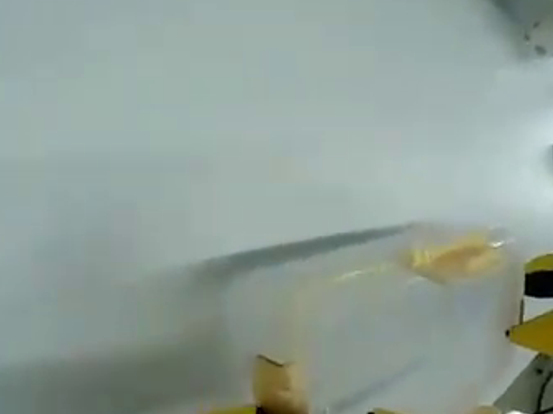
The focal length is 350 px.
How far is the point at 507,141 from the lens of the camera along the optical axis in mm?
323

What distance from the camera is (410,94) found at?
0.790 ft

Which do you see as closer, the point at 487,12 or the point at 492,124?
the point at 492,124

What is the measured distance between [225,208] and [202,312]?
0.167ft

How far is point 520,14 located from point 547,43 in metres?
0.060

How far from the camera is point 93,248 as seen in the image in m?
0.138

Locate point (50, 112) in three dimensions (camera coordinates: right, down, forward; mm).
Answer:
(-103, -45, 130)

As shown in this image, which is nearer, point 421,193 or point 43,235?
point 43,235

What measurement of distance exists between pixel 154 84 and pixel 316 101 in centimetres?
9.2

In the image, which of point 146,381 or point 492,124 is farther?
point 492,124

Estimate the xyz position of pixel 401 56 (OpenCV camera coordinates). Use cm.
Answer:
(9.2, -11.9, 24.0)

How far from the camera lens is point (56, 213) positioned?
131 millimetres

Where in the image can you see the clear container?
[372, 327]

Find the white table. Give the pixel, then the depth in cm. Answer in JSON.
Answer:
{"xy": [124, 88], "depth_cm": 14.8}

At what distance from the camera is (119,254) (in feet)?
0.470

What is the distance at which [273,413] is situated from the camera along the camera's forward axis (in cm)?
9.6

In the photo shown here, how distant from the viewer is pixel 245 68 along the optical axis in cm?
17.8

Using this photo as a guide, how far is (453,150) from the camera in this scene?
0.263m
